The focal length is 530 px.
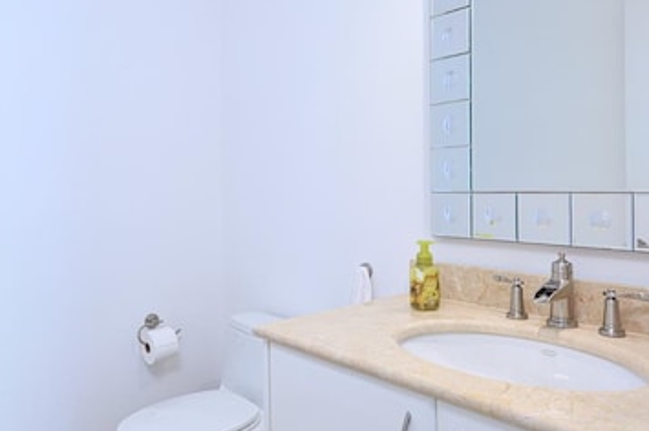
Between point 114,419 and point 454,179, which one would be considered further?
point 114,419

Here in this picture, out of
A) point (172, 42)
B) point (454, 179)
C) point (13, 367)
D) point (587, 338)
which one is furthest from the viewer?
point (172, 42)

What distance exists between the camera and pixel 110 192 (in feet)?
6.63

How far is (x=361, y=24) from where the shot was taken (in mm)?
1747

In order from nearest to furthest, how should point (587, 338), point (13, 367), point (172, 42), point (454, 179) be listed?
point (587, 338)
point (454, 179)
point (13, 367)
point (172, 42)

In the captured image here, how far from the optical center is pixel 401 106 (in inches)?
65.0

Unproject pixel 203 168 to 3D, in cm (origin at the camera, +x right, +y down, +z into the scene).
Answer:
(-55, -21, 232)

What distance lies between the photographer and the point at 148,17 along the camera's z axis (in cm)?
210

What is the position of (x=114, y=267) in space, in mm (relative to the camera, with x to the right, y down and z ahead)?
(-840, 205, 2041)

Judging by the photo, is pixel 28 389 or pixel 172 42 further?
pixel 172 42

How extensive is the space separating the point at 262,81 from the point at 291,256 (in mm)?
727

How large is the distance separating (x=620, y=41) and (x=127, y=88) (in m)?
1.67

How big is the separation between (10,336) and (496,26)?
73.3 inches

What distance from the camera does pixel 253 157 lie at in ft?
7.23

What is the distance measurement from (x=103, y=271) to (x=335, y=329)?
1.17 meters

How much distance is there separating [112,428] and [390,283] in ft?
4.18

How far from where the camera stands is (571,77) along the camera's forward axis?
4.32ft

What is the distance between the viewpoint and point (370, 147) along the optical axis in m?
1.75

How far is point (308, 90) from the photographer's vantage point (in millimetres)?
1940

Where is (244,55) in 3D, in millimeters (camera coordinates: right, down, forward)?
(-351, -689, 2223)

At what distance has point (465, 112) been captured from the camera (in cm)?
151

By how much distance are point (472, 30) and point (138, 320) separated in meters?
1.63

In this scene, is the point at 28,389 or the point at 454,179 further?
the point at 28,389
